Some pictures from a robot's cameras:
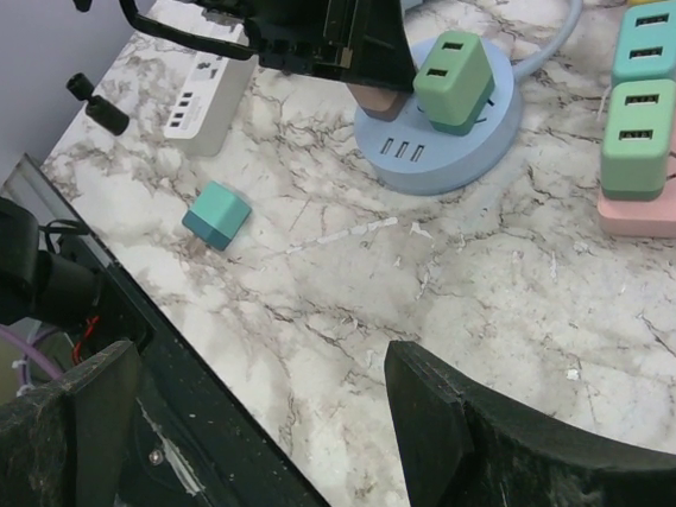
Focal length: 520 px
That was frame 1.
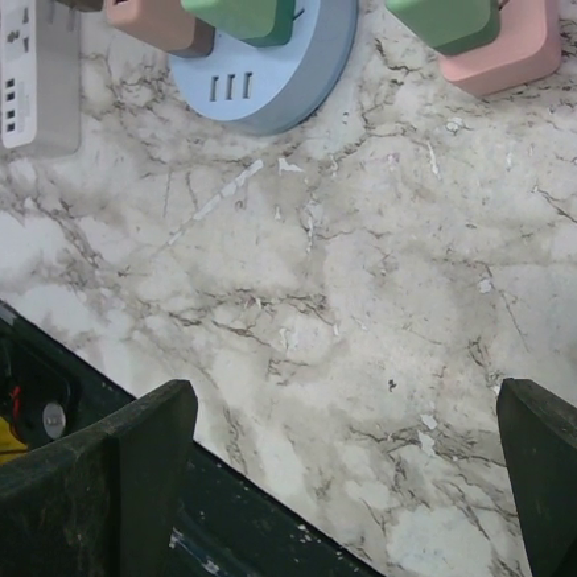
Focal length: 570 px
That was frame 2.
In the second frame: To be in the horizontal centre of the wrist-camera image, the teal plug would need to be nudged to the left.
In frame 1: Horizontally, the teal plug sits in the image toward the left.
